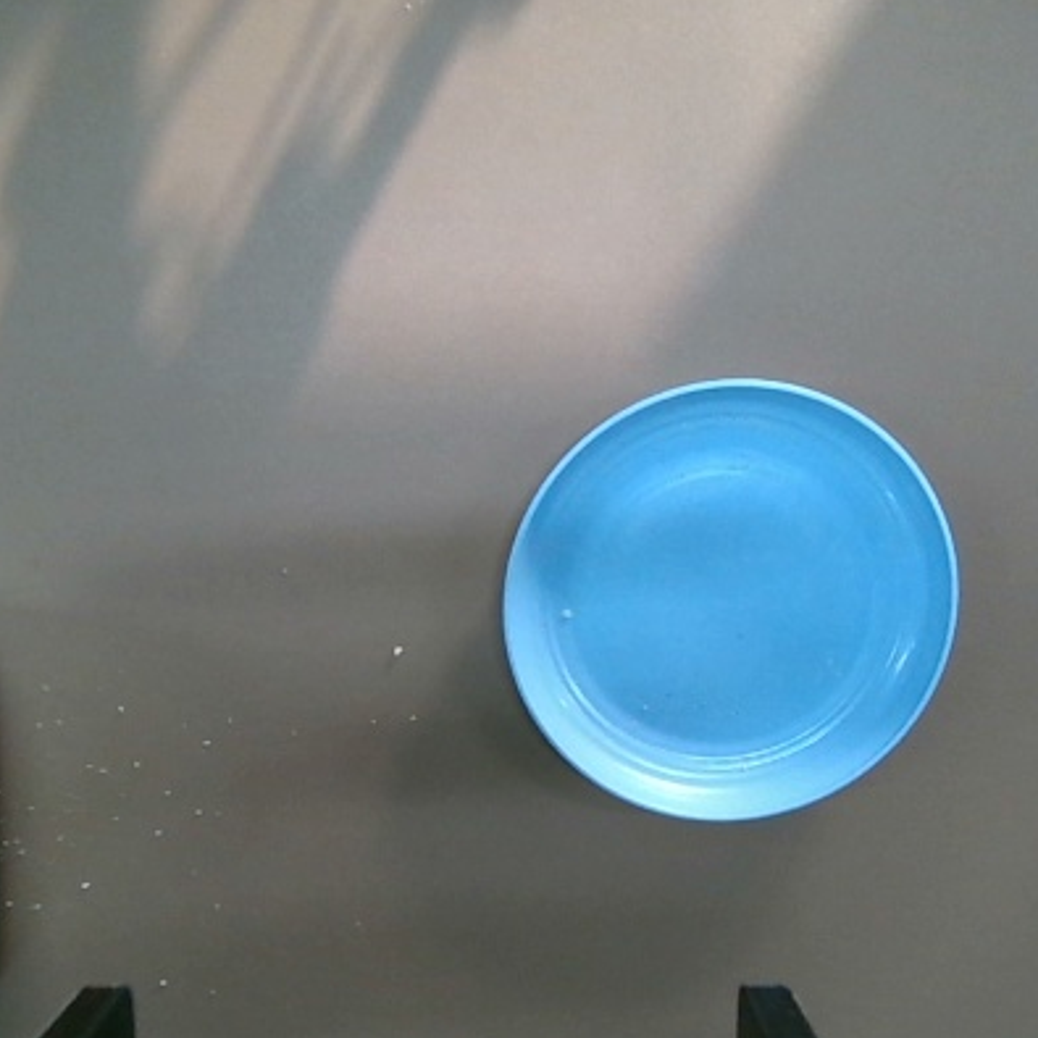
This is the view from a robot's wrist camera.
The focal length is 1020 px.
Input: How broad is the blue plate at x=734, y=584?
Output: 19.8 centimeters
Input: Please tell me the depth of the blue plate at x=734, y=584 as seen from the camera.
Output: 46.5 centimeters
